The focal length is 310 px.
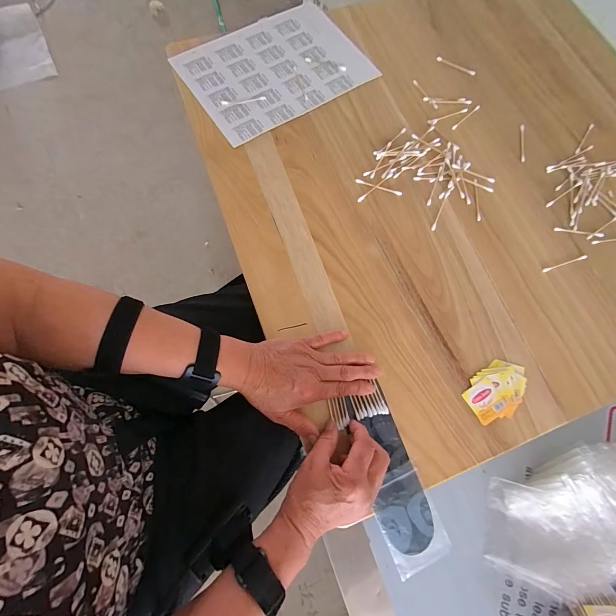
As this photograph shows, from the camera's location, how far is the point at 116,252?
37.31 inches

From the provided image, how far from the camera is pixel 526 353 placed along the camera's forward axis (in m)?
0.404

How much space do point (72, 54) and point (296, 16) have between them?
1.151 meters

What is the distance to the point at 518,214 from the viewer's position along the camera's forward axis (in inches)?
18.05

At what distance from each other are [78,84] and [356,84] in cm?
118.1

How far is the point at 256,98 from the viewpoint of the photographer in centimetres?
49.4

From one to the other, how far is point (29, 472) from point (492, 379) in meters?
0.441

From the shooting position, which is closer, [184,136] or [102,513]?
[102,513]

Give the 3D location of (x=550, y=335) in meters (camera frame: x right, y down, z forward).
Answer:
(0.324, 0.037, 0.411)

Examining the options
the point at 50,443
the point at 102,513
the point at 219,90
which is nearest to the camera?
the point at 50,443

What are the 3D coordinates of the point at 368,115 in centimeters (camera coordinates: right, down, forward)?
(9.7, -30.7, 49.1)

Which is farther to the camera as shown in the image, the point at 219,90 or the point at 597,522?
the point at 219,90

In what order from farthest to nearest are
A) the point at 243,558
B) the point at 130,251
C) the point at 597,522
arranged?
the point at 130,251 → the point at 597,522 → the point at 243,558

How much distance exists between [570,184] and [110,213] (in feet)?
3.836

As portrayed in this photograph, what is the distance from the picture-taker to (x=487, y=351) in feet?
1.316

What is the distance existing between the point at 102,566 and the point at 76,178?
1209 mm

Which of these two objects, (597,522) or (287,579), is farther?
(597,522)

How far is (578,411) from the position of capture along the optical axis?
386 mm

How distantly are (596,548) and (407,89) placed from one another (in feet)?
2.219

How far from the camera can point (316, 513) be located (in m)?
0.293

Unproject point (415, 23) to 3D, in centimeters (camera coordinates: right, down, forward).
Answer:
(19.2, -50.7, 55.0)

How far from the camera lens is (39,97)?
110.8 centimetres

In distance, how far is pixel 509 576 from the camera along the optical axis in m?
0.375
